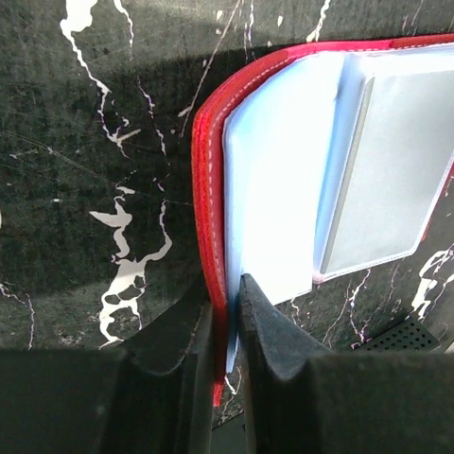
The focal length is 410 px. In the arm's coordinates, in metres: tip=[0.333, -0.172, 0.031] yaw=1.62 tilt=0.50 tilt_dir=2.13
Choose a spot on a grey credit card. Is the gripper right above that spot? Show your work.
Grey credit card: at (397, 165)
Where the gripper would land: (208, 253)
Offset right in the image ≈ 0.071 m
Offset up in the image ≈ 0.033 m
Image right, in the arm's axes = (cos(yaw), sin(yaw)) = (cos(1.62), sin(1.62)) = (-0.049, 0.999)
Image up, in the arm's axes = (-sin(yaw), cos(yaw)) = (-0.999, -0.049)
Move = offset right × image right + offset up × image up = 0.071 × (-0.049, 0.999) + 0.033 × (-0.999, -0.049) = (-0.036, 0.069) m
New position = tip + move = (0.333, -0.172) + (-0.036, 0.069) = (0.297, -0.103) m
Length of the move = √((-0.036)² + 0.069²) = 0.078 m
Lined up (within 0.02 m)? 0.078 ≥ 0.02, so no
